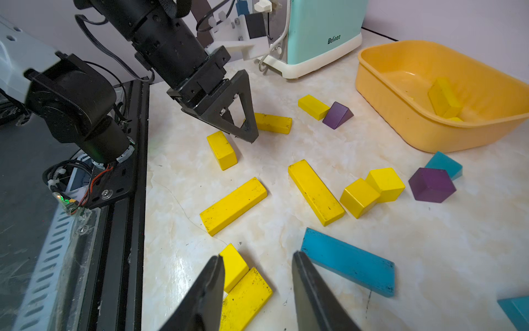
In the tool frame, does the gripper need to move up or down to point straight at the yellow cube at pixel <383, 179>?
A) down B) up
A)

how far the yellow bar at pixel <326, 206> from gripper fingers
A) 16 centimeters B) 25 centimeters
A)

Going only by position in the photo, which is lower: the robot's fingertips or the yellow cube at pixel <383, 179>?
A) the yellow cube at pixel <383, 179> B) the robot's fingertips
B)

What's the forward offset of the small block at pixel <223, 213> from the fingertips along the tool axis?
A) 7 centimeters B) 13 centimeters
B)

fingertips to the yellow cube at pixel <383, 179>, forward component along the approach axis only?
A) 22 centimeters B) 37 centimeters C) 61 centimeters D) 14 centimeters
D)

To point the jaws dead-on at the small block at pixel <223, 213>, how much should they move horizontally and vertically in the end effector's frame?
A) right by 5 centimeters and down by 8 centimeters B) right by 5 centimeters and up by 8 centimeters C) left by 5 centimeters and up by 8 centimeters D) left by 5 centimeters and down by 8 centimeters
D)

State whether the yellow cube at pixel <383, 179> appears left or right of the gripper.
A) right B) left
A)

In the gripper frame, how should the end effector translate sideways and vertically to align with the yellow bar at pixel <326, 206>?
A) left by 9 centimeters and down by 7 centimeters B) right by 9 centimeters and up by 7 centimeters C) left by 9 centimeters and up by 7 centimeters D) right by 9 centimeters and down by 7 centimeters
D)

